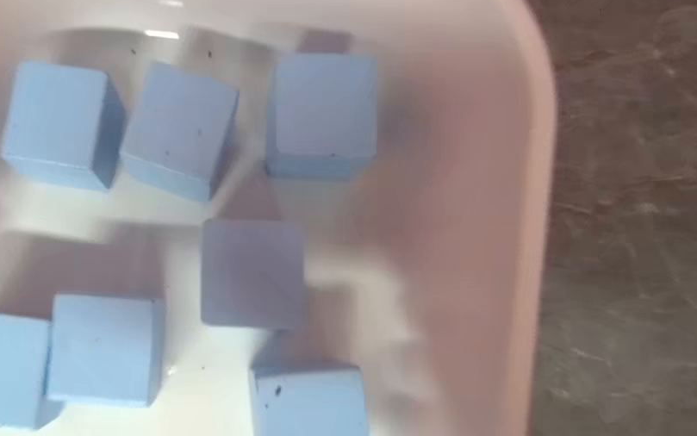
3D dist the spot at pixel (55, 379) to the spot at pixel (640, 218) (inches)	7.9
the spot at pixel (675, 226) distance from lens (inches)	9.4
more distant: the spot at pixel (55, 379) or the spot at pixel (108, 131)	spot at pixel (108, 131)
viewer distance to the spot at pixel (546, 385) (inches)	8.6
